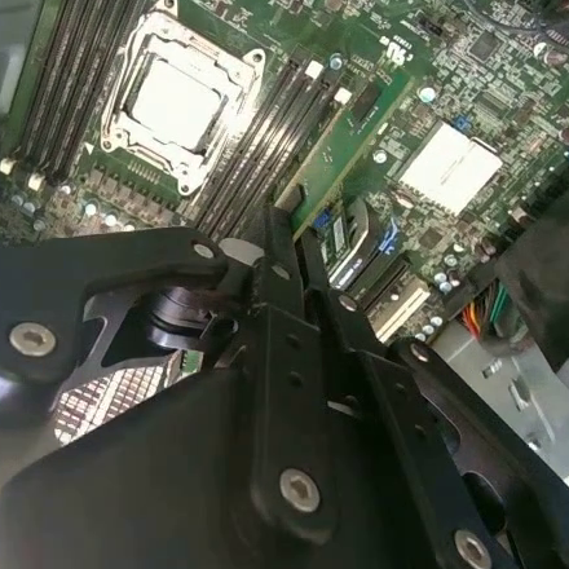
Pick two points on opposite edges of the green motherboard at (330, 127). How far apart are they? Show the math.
Physical size ≈ 31.9 cm
Opposite edges: (29, 54), (549, 181)
Size in the image = √((549 − 29)² + (181 − 54)²) = 535 px
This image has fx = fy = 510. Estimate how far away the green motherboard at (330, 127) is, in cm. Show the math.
Depth = focal length × physical size / size in the image = 510 × 31.9 / 535 = 30.4 cm
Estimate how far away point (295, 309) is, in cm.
11.7
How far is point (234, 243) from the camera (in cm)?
14.2
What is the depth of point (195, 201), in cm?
33.5
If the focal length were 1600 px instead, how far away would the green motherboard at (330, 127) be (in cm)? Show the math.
Depth = focal length × physical size / size in the image = 1600 × 31.9 / 535 = 95.4 cm
